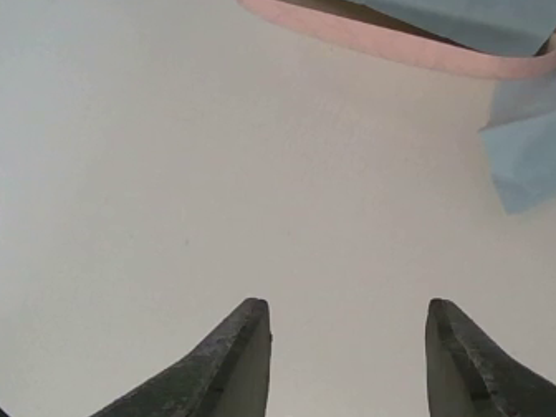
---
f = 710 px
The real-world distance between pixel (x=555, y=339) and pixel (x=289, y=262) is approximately 130 millimetres.
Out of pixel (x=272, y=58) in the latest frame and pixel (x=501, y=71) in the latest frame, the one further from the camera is pixel (x=272, y=58) in the latest frame.
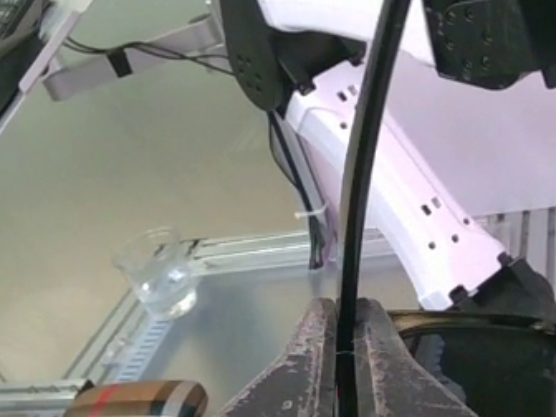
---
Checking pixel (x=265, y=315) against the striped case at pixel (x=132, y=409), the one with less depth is the striped case at pixel (x=132, y=409).
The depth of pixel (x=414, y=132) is 807 millimetres.
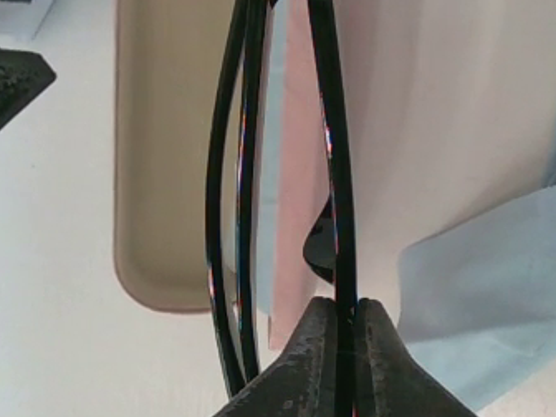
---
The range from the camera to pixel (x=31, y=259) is 400 millimetres.
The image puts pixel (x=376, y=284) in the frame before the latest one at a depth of 823 millimetres.
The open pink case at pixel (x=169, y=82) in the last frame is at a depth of 283 millimetres.
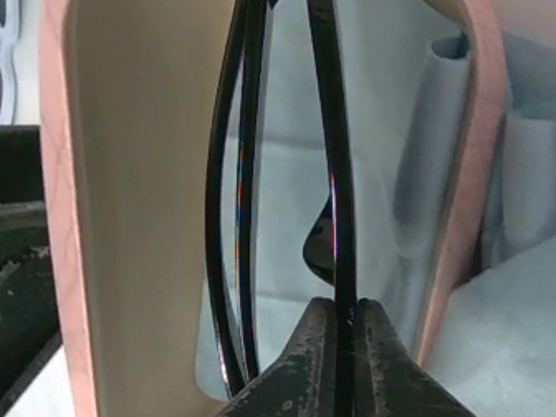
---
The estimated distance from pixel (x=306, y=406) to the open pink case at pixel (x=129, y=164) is 87 millimetres.
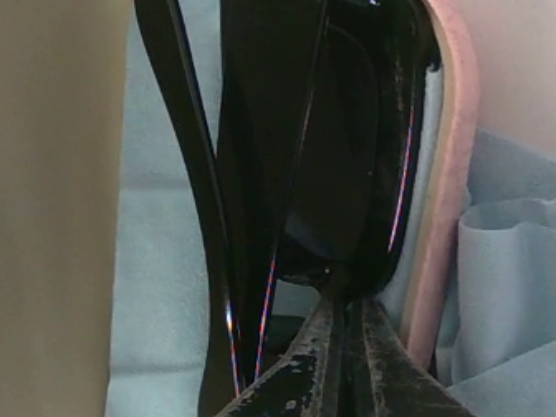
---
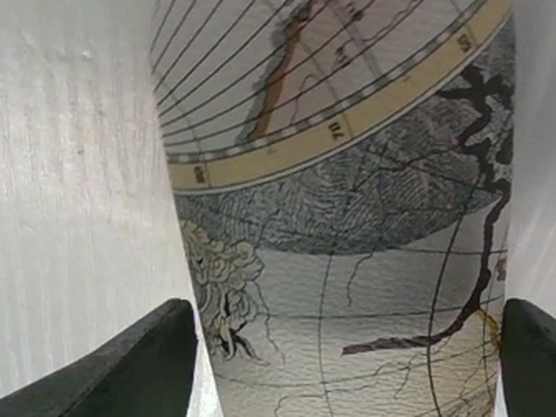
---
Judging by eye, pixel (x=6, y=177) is 163 millimetres from the camera.
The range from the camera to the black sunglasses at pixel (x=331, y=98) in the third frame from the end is 120 millimetres.
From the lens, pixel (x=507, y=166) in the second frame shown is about 790 millimetres away.
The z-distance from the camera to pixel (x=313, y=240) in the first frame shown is 342 millimetres.
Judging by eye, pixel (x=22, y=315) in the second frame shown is 1544 millimetres from the camera.
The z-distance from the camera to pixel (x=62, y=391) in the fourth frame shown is 524 millimetres.
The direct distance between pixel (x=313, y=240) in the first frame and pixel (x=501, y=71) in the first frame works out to 122 millimetres.
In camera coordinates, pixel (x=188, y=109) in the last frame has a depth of 117 millimetres.
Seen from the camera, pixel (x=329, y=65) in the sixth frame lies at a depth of 110 millimetres.
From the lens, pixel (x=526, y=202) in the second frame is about 808 millimetres away.
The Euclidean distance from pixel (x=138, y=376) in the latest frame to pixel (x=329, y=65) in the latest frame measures 55 millimetres.
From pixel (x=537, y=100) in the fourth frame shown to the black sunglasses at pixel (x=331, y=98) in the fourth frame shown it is 45 millimetres.
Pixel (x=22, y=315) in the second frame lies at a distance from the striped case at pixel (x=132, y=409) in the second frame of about 918 millimetres.
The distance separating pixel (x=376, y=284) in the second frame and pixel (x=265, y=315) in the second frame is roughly 135 millimetres.
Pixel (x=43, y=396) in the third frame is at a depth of 407 millimetres.
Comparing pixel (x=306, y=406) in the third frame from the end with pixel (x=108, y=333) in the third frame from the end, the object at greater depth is pixel (x=108, y=333) in the third frame from the end.
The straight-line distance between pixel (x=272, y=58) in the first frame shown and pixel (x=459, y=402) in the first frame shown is 304 millimetres.
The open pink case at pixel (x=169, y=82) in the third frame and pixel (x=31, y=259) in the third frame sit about 166 millimetres from each other.
